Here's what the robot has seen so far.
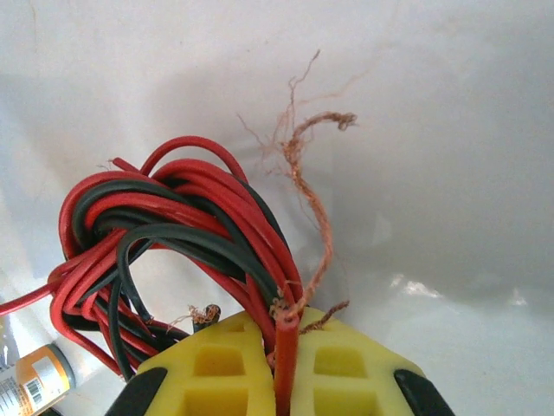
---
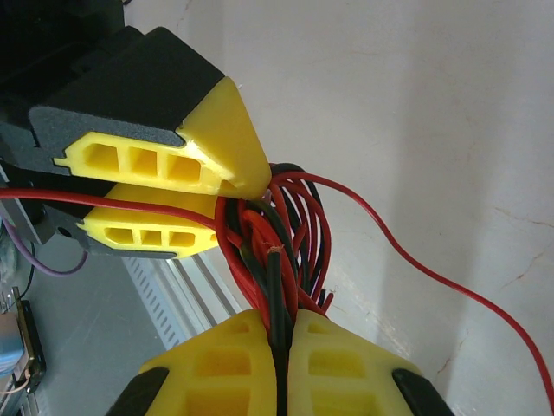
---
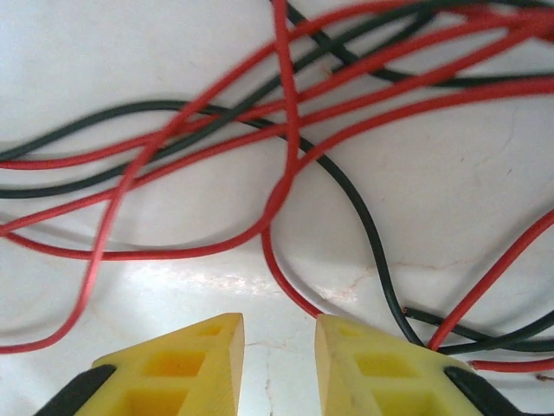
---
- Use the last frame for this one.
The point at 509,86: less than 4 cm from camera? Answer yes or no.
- No.
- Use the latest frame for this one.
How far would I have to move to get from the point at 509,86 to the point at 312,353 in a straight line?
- Roughly 10.5 cm in a straight line.
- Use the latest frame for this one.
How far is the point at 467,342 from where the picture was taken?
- I'd estimate 11.6 cm.
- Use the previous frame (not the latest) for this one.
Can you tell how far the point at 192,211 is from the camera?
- 12.0 cm or so.
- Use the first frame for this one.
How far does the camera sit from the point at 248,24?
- Maybe 10.8 cm.
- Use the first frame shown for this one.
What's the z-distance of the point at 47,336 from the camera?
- About 33.9 cm from the camera.
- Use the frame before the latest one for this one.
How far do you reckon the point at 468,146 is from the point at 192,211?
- I'd say 19.9 cm.
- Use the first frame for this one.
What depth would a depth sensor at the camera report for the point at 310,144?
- 10.8 cm.
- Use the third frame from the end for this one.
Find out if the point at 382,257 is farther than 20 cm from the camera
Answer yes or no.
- No.
